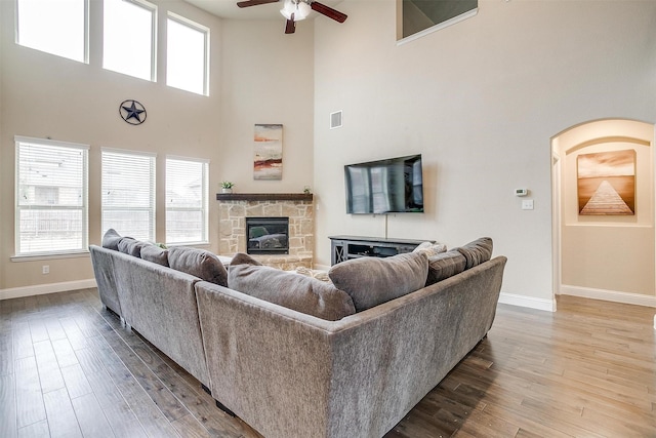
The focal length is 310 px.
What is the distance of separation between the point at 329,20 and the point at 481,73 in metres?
3.40

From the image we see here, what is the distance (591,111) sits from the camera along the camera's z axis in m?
3.37

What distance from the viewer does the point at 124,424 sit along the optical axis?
1.63 m

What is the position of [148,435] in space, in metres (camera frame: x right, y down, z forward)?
(-0.90, 1.08, 1.54)

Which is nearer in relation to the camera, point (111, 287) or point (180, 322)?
point (180, 322)

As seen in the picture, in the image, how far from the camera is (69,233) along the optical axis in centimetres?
454

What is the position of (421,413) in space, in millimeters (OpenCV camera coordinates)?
(526, 1091, 1732)

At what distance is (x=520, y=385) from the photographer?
2033 millimetres

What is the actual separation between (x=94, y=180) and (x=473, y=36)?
19.3 feet

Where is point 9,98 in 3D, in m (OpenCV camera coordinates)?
(-4.14, -1.56, 4.02)

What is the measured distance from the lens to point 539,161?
12.1 ft

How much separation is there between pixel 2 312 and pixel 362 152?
519 centimetres

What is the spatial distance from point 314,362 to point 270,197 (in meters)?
5.22

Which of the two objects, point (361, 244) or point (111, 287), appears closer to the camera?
point (111, 287)

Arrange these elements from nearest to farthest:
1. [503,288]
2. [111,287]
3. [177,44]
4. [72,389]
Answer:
[72,389]
[111,287]
[503,288]
[177,44]

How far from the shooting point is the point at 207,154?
6.01m

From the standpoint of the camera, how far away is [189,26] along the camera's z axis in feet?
19.2

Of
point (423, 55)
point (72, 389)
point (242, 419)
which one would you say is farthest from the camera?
point (423, 55)

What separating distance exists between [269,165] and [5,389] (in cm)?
491

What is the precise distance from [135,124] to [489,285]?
5.60 meters

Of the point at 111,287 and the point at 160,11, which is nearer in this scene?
the point at 111,287

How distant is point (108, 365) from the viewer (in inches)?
88.7

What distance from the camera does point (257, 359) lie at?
4.49 ft
